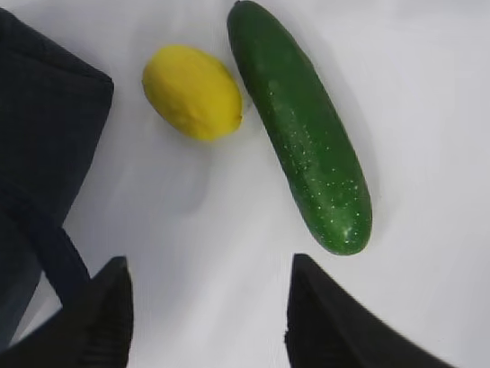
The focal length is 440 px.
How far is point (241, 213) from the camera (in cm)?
32.3
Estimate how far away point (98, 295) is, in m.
0.09
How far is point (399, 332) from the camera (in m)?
0.32
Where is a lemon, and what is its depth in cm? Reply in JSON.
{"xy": [190, 88], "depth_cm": 28.4}
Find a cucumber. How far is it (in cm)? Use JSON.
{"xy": [312, 146], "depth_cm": 28.4}
